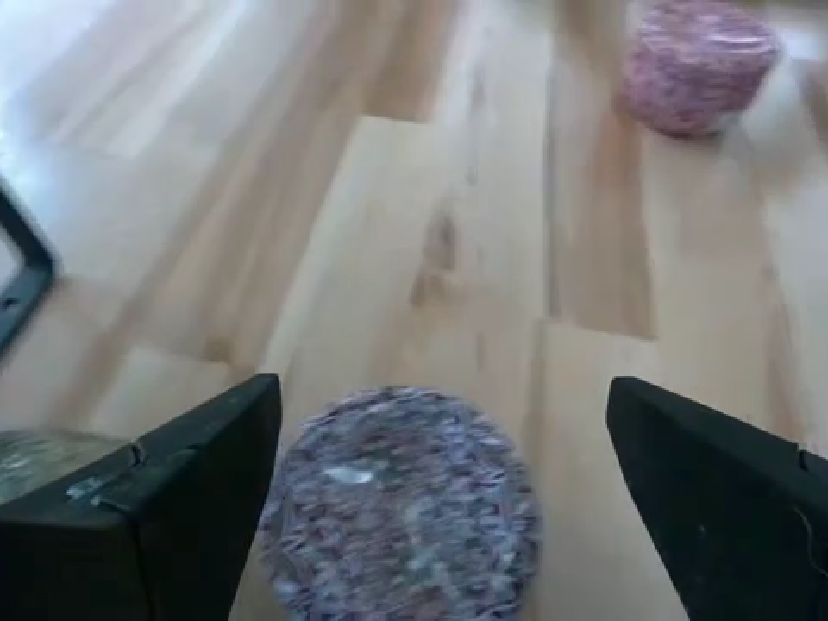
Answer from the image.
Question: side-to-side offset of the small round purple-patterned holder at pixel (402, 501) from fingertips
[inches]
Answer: Looks like 0.4 inches left.

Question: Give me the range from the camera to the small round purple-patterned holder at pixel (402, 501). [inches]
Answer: About 4.4 inches.

